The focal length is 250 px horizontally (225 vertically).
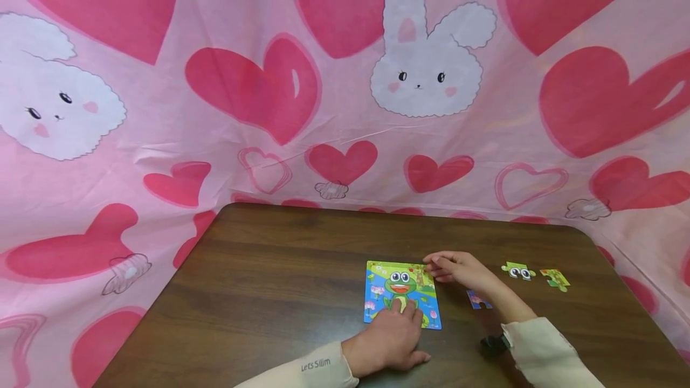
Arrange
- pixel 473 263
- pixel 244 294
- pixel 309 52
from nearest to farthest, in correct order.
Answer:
pixel 309 52, pixel 473 263, pixel 244 294

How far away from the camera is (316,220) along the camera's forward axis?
72.7 centimetres

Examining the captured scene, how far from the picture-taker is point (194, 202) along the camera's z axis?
60.8cm

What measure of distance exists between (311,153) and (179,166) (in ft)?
0.927

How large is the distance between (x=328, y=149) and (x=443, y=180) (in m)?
0.286

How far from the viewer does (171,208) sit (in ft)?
1.724

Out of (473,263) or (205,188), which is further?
(205,188)

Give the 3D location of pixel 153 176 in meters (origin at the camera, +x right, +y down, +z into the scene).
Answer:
(-0.391, -0.036, 0.508)

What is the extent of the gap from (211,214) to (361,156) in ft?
1.533

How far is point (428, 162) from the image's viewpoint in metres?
0.551

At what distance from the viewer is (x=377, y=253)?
2.009ft

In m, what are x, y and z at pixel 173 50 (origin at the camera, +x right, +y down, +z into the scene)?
(-0.252, -0.232, 0.365)

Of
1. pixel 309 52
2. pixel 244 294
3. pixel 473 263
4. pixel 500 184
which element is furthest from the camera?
pixel 500 184

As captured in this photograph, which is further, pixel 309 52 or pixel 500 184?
pixel 500 184

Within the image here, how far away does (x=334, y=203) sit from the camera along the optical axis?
2.323 ft

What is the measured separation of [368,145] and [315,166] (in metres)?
0.136

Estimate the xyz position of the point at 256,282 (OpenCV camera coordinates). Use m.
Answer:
(-0.200, 0.221, 0.557)

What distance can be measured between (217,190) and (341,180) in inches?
12.78

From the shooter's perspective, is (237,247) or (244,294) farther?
(237,247)

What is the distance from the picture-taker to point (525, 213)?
0.652 meters

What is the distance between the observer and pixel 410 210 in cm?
69.9

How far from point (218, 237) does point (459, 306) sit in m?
0.591

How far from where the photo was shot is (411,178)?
1.945 ft
